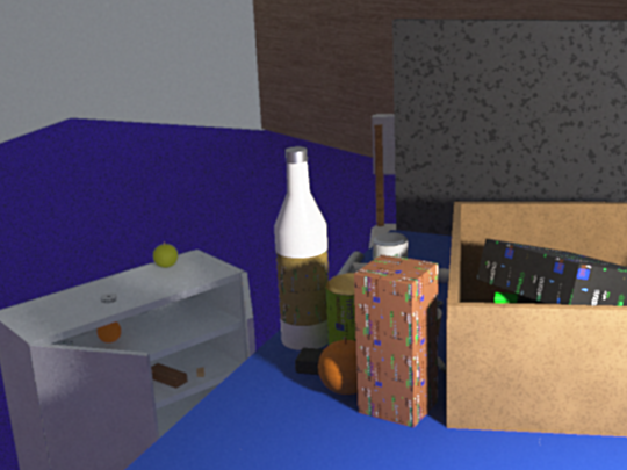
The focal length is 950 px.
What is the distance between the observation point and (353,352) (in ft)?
4.18

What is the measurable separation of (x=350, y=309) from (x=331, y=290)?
0.04m

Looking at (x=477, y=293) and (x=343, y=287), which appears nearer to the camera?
(x=343, y=287)

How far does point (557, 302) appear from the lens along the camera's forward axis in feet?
4.01

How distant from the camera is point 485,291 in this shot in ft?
5.11

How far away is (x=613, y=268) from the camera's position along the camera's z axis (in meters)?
1.23

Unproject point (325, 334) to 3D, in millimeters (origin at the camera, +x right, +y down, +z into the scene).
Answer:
(18, 151, 1440)

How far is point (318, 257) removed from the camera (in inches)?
54.77

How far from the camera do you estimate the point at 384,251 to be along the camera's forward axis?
1.47 metres

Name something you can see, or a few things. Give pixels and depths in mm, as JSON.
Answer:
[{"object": "charger", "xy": [308, 361], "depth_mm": 1351}, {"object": "bottle", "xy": [301, 260], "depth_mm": 1383}, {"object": "box", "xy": [568, 276], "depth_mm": 1212}]

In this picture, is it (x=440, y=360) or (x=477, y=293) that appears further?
(x=477, y=293)

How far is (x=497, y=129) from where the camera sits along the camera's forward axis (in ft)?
5.96

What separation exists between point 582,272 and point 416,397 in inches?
10.23

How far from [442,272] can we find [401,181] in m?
0.35

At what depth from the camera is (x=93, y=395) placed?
6.768 ft

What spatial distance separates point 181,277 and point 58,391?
1.473ft

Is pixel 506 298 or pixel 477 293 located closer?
pixel 506 298

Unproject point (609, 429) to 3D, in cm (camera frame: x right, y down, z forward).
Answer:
(36.2, 23.9, 117.6)
